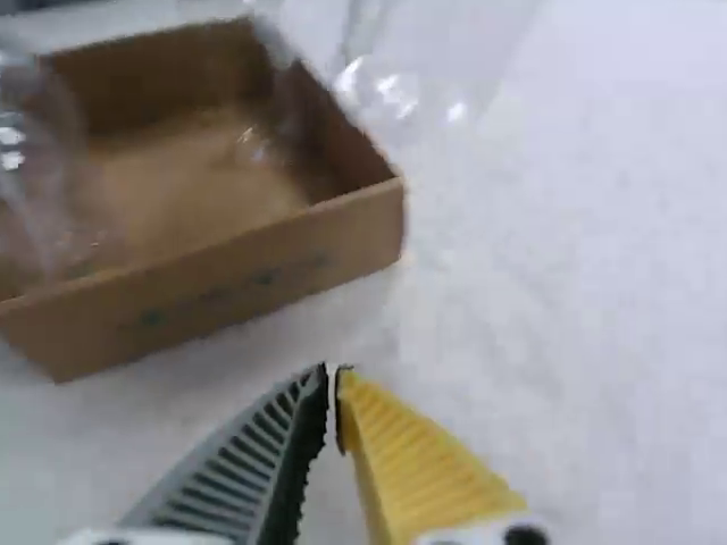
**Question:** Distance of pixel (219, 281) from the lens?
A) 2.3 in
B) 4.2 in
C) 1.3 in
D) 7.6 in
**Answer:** D) 7.6 in

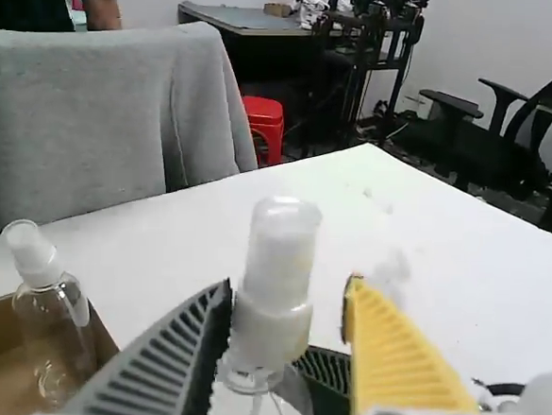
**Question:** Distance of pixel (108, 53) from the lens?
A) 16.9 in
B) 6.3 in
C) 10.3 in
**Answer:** A) 16.9 in

